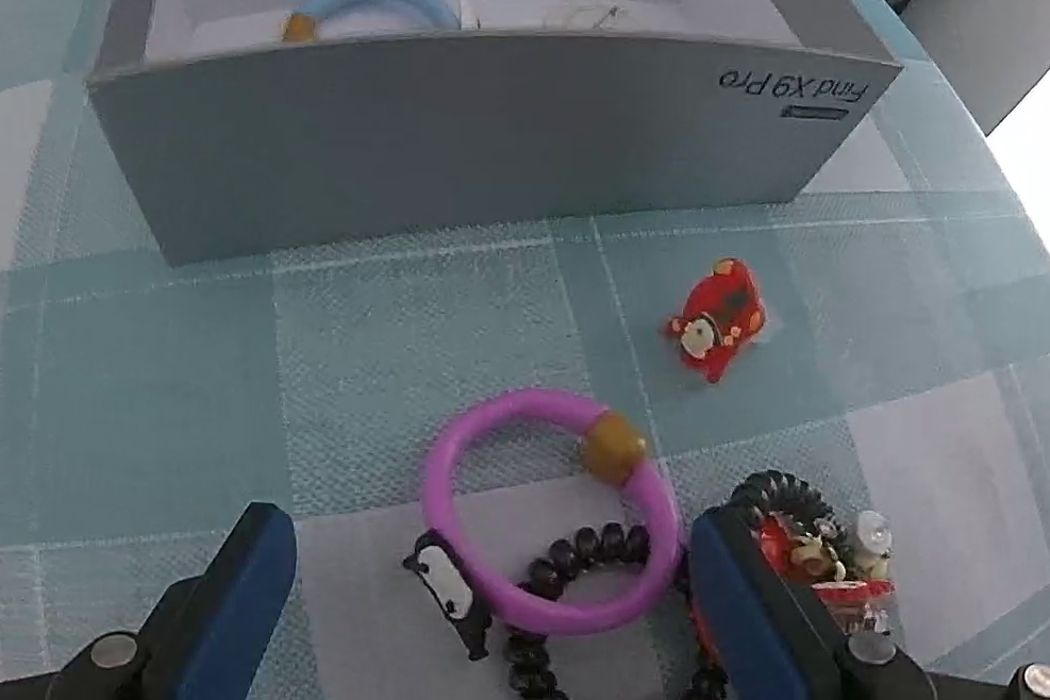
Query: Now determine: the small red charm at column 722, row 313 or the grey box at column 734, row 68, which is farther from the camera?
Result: The small red charm is further away.
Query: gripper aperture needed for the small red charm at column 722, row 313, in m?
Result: Maybe 0.018 metres.
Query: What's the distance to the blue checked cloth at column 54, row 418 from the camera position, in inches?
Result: Looks like 5.0 inches.
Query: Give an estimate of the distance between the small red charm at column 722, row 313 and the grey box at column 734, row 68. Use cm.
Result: Straight line: 5.6 centimetres.
